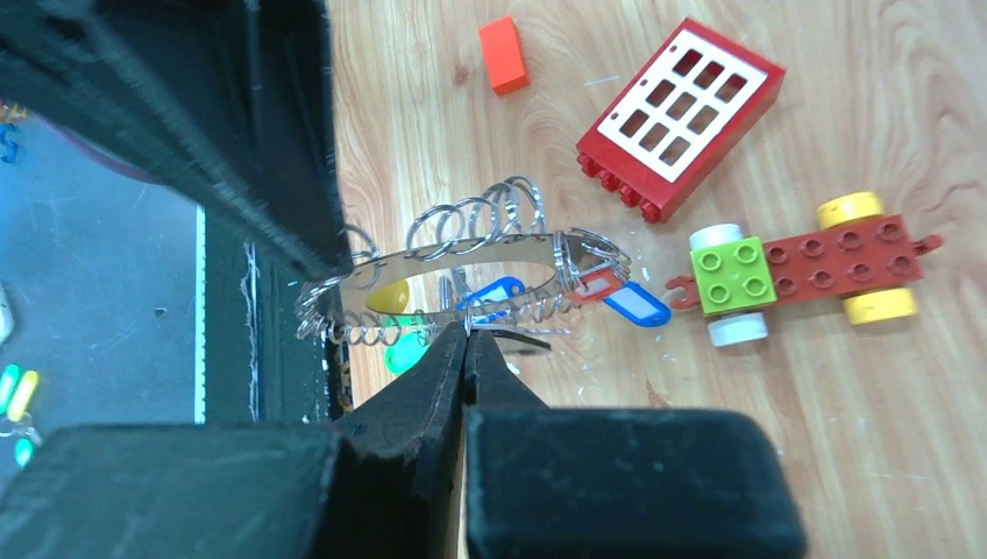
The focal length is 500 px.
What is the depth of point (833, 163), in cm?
27.1
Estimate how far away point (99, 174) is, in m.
0.499
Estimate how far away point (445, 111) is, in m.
0.368
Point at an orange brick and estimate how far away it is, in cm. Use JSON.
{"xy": [498, 34], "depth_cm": 34.8}
